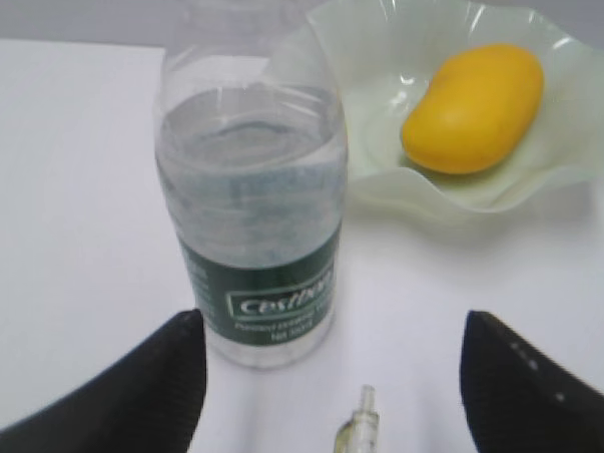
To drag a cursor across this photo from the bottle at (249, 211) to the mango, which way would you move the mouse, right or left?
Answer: right
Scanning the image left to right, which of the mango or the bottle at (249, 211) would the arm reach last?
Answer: the mango
